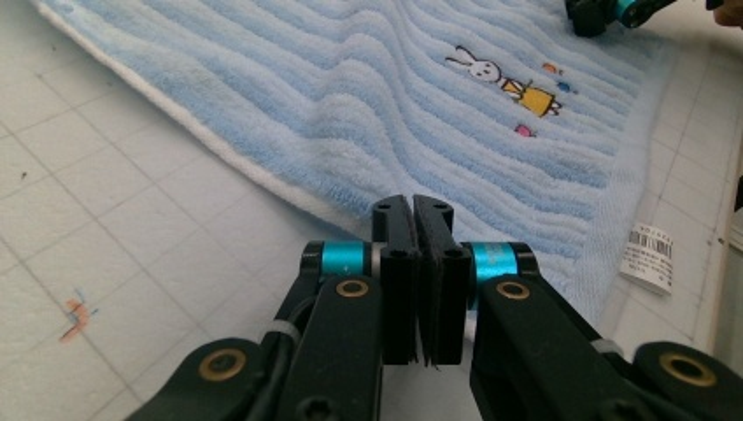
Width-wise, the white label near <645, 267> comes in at 19 mm.
